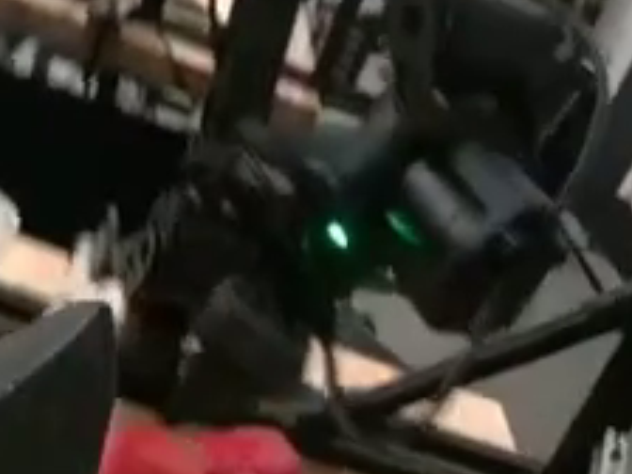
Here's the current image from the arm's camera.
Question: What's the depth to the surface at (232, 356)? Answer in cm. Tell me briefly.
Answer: 44.8 centimeters.

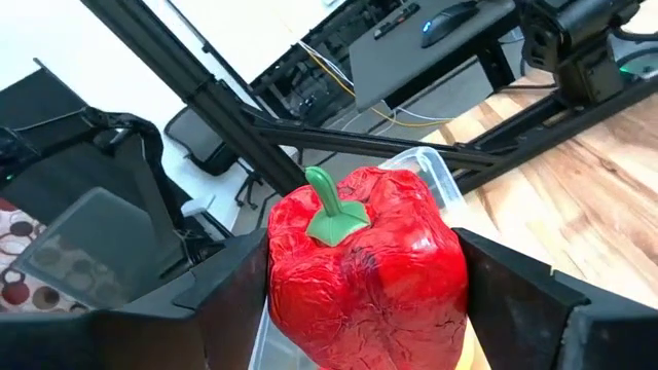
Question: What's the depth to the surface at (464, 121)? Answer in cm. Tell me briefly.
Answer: 55.0 centimeters.

